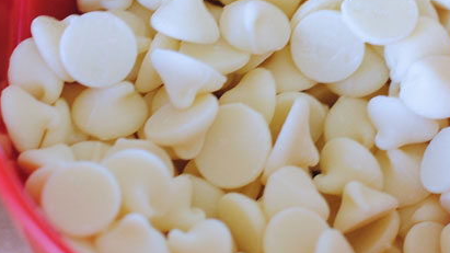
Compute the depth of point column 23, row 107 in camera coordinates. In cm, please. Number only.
23.1

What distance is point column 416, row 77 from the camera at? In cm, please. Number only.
24.0

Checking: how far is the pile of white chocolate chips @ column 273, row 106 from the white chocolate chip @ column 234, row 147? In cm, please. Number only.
1.0

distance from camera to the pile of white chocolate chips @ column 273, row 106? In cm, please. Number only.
24.4

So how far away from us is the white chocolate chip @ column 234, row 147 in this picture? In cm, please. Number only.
23.8

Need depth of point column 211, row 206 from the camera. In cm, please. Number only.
23.7

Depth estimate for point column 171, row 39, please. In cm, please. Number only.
24.4

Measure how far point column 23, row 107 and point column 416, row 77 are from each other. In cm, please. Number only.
5.9

